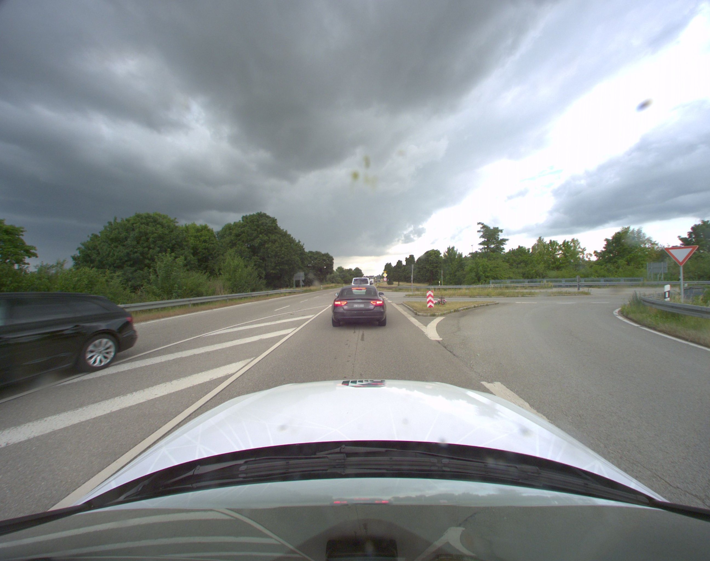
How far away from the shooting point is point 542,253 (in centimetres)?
5064

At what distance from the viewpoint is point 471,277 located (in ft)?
121

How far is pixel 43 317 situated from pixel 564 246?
6137 cm

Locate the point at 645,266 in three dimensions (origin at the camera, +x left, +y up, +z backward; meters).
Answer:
(-39.52, 1.74, -36.82)

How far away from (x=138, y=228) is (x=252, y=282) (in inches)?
562

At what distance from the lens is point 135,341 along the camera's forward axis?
5494 mm

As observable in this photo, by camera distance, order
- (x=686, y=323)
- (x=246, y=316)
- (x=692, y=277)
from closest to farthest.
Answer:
(x=686, y=323) → (x=246, y=316) → (x=692, y=277)

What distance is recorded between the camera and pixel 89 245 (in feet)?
87.7

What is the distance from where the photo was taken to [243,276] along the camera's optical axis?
84.2 ft

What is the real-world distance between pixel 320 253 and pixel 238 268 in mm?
48148

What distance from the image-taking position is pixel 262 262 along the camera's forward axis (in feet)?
120

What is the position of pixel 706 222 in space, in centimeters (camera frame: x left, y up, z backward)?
(-4737, 769, -3634)

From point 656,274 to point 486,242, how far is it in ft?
69.9

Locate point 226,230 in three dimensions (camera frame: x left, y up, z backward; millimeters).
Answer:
(21066, 7597, -41937)

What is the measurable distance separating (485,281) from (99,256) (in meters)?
44.4

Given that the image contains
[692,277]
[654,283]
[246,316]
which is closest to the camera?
[246,316]

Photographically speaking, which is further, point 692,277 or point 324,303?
point 692,277

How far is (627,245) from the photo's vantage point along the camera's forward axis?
39.2m

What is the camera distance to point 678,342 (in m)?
6.25

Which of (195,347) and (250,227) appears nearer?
(195,347)

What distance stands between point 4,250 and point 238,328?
30910 millimetres

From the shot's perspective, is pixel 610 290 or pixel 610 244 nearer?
pixel 610 290

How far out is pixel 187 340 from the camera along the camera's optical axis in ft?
23.4
